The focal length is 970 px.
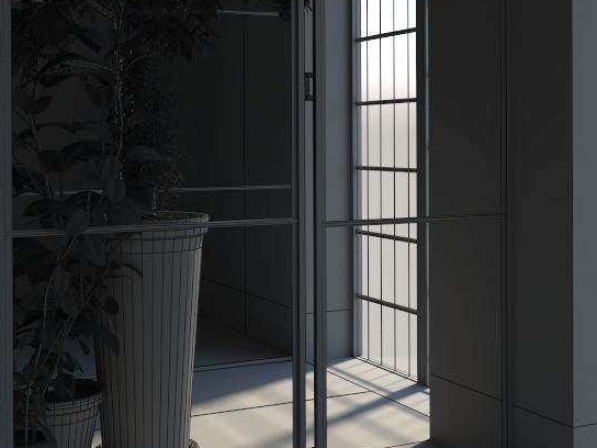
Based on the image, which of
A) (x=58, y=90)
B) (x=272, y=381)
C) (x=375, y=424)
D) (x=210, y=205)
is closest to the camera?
(x=375, y=424)

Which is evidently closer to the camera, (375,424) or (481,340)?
(481,340)

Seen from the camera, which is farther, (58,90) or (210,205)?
(58,90)

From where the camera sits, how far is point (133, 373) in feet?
14.0

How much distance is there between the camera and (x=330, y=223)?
3758 millimetres

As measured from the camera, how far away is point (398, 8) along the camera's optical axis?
19.3 ft

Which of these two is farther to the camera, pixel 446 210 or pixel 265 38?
pixel 265 38

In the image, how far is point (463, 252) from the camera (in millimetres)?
4458

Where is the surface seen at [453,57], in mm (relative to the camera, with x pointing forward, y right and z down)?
(4444, 717, -767)

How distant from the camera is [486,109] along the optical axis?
4246mm

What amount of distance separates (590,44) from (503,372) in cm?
142

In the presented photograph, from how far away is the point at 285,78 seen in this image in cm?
650

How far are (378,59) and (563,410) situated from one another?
2.89 meters

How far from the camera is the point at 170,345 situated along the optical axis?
169 inches

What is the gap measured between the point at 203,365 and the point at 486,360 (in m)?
2.47

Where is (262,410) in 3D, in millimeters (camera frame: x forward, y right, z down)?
(5288, -190, 987)

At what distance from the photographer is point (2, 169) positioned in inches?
126

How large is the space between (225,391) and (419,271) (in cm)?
132

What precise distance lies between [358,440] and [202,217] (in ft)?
4.41

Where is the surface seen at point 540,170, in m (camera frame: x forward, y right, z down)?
(3.96, 0.99, -0.22)

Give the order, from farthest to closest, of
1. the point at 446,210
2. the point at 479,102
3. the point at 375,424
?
the point at 375,424
the point at 446,210
the point at 479,102

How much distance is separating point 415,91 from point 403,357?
5.33 ft

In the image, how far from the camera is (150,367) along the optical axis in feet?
14.0
